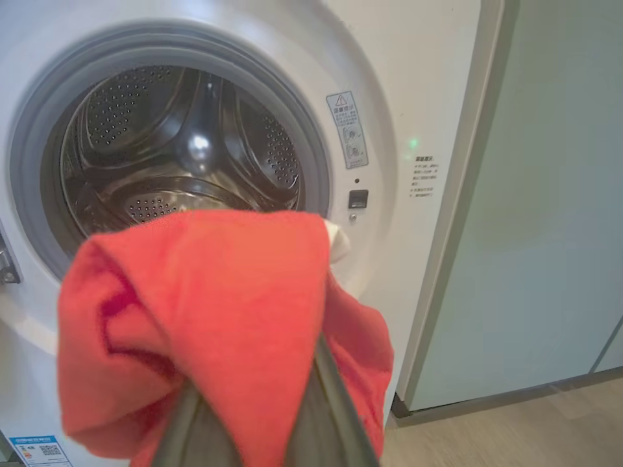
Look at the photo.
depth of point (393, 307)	45 cm.
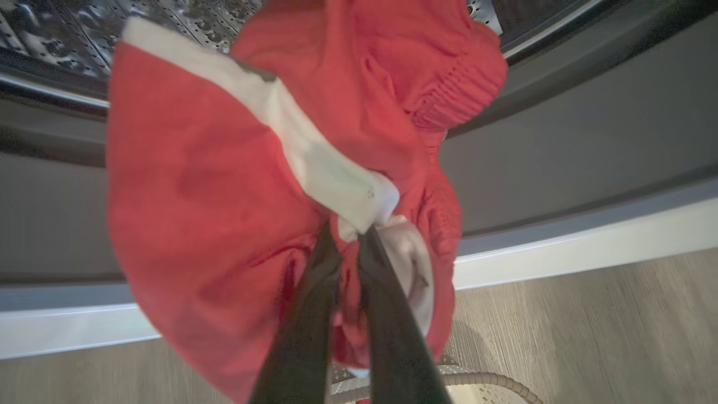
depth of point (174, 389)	40 cm.
